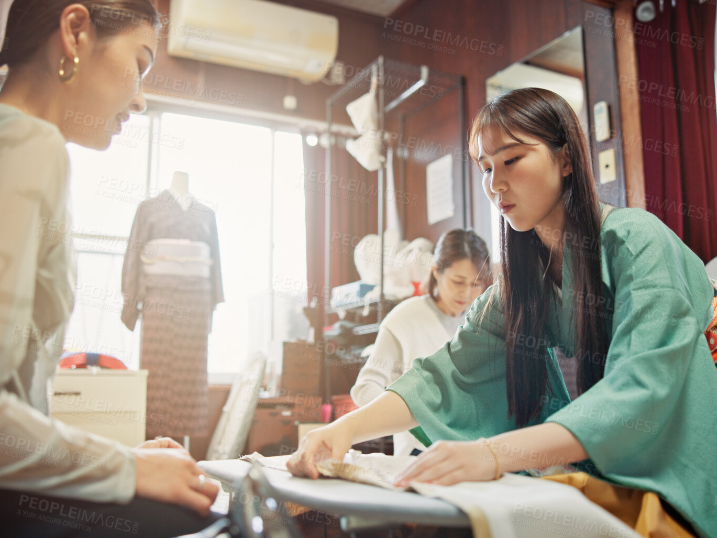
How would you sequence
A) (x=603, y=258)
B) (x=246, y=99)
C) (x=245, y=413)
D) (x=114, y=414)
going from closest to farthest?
(x=603, y=258) → (x=114, y=414) → (x=245, y=413) → (x=246, y=99)

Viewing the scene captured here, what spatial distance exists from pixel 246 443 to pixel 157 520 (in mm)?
3378

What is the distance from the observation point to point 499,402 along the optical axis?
1190 mm

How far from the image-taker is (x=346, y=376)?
4.35 m

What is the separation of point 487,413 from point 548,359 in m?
0.15

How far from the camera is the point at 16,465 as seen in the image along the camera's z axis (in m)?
0.57

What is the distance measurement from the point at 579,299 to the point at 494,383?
243 millimetres

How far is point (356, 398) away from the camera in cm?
248

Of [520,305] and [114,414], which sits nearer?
[520,305]

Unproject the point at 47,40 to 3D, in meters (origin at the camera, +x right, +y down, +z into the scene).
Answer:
(-0.34, -0.25, 0.71)

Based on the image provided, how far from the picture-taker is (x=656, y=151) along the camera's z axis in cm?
253

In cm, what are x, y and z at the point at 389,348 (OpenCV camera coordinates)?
(13, 32, 259)

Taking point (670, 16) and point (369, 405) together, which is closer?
point (369, 405)

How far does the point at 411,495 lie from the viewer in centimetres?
68

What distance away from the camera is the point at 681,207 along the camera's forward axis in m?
2.47

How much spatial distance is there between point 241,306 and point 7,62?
405 centimetres

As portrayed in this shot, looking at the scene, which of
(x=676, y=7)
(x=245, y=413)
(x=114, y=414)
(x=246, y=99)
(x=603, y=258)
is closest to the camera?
(x=603, y=258)

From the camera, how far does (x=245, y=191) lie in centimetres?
480

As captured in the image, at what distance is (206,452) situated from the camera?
4.21 m

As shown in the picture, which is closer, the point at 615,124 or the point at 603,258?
the point at 603,258

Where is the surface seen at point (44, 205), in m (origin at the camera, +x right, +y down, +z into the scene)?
(-0.30, -0.06, 0.61)

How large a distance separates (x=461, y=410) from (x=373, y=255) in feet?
9.18

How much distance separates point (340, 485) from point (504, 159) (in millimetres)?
636
